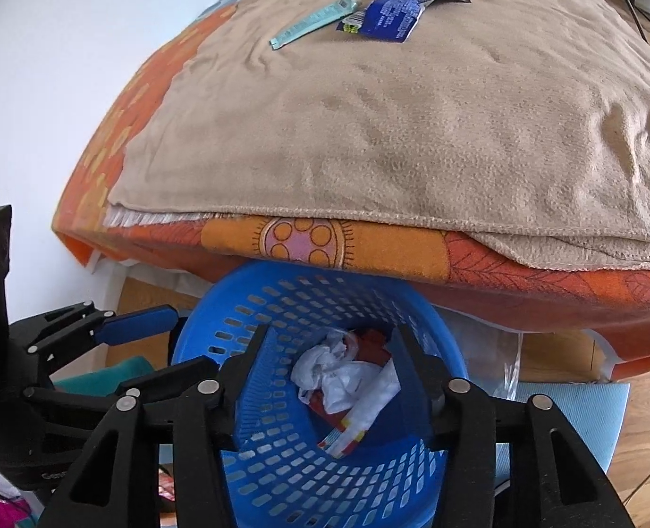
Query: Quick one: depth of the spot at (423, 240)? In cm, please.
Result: Approx. 13.6 centimeters
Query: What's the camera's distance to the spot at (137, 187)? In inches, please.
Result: Approx. 10.1 inches
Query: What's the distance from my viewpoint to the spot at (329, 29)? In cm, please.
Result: Approx. 21.7 centimeters
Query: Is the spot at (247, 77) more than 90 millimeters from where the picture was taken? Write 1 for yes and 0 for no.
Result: 1
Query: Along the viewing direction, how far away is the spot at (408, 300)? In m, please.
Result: Approx. 0.175 meters
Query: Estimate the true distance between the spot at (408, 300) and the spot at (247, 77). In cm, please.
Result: Approx. 24.6 centimeters
